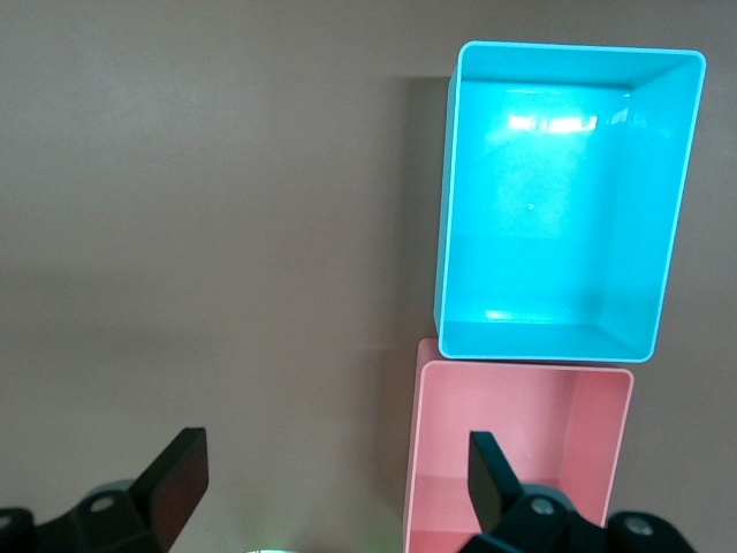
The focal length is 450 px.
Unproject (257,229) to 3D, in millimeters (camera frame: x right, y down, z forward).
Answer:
(-140, -60, 548)

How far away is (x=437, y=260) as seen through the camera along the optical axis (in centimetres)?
56.3

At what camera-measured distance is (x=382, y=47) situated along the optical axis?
506mm

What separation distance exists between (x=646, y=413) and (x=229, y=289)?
23.17 inches

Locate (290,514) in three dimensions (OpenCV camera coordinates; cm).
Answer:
(-11.7, 34.2, 64.1)

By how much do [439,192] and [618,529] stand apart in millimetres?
476

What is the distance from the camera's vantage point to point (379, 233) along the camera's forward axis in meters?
0.553

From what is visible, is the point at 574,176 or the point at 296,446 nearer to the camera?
the point at 574,176

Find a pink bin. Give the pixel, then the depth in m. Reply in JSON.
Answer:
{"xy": [428, 462], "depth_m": 0.622}

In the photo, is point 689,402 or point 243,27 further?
point 689,402

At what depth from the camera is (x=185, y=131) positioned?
52.1 cm

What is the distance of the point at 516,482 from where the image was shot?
11.7 cm

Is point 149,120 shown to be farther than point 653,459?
No

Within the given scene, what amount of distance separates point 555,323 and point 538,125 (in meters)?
0.251

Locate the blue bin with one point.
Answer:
(455, 206)

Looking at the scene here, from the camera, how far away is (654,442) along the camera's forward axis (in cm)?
62.3

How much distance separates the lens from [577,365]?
19.75 inches

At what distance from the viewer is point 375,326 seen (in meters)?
0.580

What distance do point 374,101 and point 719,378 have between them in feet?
1.926
